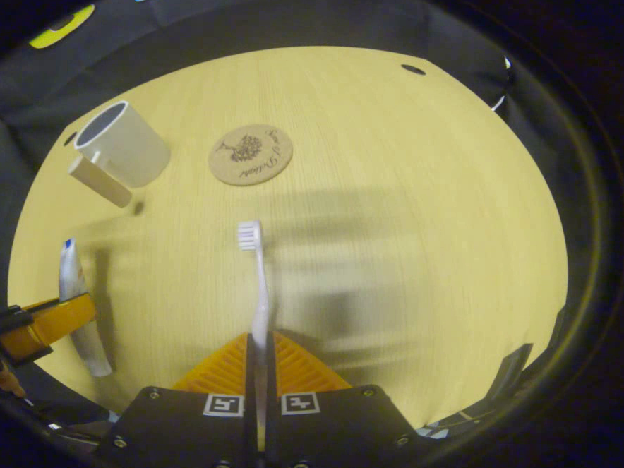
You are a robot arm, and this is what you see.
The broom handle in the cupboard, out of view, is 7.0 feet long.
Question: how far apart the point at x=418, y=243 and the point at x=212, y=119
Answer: Approx. 29.3 centimetres

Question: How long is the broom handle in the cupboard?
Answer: 7.0 feet

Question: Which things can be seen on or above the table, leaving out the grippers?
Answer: toothbrush, mug, round coaster, pale tube-like object

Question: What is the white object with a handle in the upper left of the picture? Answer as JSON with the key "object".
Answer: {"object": "mug"}

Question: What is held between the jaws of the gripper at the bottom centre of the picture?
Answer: A toothbrush is held between the jaws.

